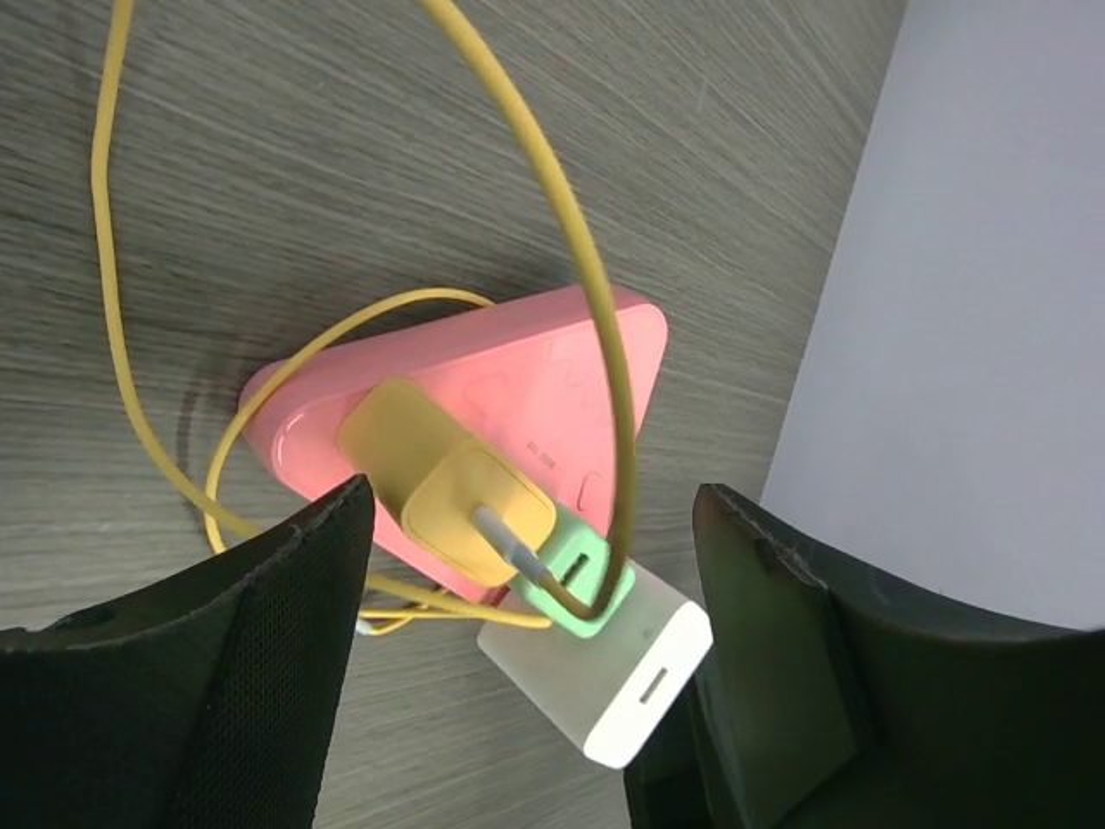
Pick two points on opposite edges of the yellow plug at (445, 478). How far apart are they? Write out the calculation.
Actual size ≈ 2.5 cm
Edge pixels: (403, 530), (480, 438)
Size in pixels = √((480 - 403)² + (530 - 438)²) = 120 px
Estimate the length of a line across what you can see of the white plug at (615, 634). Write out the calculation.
Actual size ≈ 5.2 cm
Edge pixels: (542, 709), (666, 584)
Size in pixels = √((666 - 542)² + (709 - 584)²) = 176 px
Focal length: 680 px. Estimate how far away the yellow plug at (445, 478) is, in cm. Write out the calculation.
Depth = focal length × actual size / size in pixels = 680 × 2.5 / 120 = 14.2 cm
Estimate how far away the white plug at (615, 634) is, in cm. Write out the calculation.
Depth = focal length × actual size / size in pixels = 680 × 5.2 / 176 = 20.1 cm
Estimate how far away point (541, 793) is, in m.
0.34
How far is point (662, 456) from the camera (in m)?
0.34
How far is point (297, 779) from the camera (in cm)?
10.5
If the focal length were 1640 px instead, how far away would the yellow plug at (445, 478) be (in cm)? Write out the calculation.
Depth = focal length × actual size / size in pixels = 1640 × 2.5 / 120 = 34.2 cm
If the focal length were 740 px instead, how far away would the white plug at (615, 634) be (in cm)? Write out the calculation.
Depth = focal length × actual size / size in pixels = 740 × 5.2 / 176 = 21.9 cm
